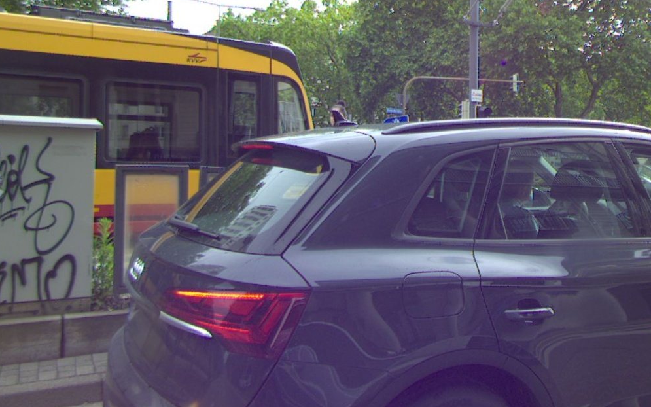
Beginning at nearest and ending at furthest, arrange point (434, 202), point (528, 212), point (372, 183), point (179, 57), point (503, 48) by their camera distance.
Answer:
point (372, 183) → point (434, 202) → point (528, 212) → point (179, 57) → point (503, 48)

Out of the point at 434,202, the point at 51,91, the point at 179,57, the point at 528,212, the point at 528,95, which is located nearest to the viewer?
the point at 434,202

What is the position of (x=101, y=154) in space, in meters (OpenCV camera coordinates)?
(-3.27, -0.73, 10.12)

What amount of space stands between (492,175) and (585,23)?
118 ft

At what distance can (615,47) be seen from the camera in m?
35.2

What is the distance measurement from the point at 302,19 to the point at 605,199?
175ft

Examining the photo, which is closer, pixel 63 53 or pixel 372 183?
pixel 372 183

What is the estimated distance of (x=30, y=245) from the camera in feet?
14.7

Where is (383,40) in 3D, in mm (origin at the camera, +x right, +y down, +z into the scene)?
(4513, -12123, 48996)

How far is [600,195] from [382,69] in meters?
51.9

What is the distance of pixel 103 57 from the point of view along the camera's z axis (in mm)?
10003

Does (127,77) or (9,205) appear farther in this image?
(127,77)

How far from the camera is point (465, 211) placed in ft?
7.39

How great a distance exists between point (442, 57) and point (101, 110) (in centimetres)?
3303

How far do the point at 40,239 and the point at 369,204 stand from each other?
3010mm

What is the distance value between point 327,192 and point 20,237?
2949mm

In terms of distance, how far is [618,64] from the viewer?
40550 mm

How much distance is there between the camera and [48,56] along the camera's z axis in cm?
978

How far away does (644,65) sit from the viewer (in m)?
34.3

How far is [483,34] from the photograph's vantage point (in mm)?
35863

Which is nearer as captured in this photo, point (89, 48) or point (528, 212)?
point (528, 212)

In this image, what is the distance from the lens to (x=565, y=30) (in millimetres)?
34422

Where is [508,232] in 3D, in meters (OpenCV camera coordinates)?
(1.01, 0.16, 3.44)
